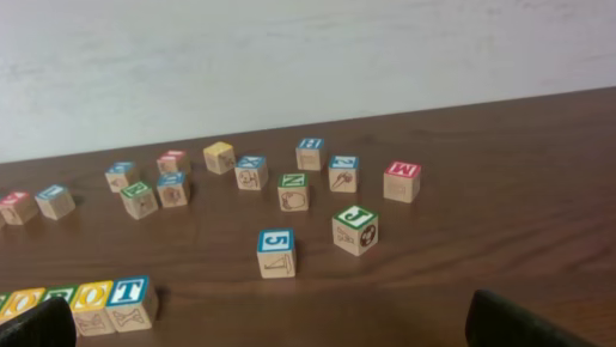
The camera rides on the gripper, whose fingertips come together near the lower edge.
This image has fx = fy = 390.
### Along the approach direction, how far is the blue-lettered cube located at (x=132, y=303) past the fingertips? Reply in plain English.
Moving straight along its axis, the tool tip reaches the level of the blue-lettered cube located at (x=132, y=303) after 16.0 cm.

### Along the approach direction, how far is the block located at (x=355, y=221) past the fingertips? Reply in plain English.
Moving straight along its axis, the tool tip reaches the level of the block located at (x=355, y=221) after 22.7 cm.

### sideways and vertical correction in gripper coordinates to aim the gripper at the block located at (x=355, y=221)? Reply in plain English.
The sideways and vertical offset from the gripper's axis to the block located at (x=355, y=221) is 8.0 cm right and 9.6 cm down.

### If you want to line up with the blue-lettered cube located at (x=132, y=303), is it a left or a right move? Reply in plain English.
Aligning the TCP with the blue-lettered cube located at (x=132, y=303) requires a shift to the left.

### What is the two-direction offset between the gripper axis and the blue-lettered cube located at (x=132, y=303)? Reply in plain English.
The in-plane displacement from the gripper axis to the blue-lettered cube located at (x=132, y=303) amounts to 10.1 cm left and 13.1 cm down.

